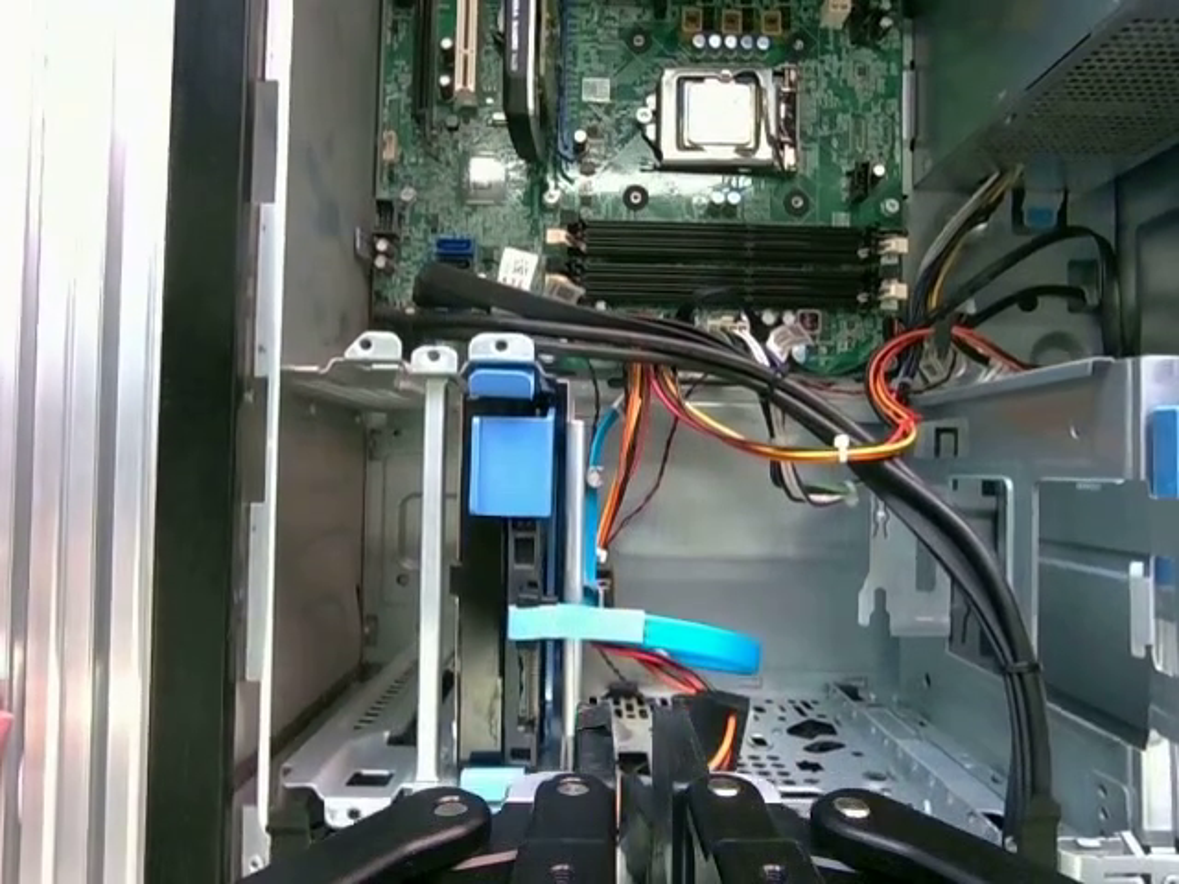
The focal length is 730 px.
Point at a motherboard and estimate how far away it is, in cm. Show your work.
Position in the image: (612, 155)
Opposite edges: (376, 186), (903, 186)
Apparent size = 903 − 376 = 527 px
Actual size ≈ 24.9 cm
Distance = focal length × actual size / apparent size = 730 × 24.9 / 527 = 34.5 cm
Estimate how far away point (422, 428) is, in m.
0.348
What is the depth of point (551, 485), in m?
0.197
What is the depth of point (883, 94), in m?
0.345
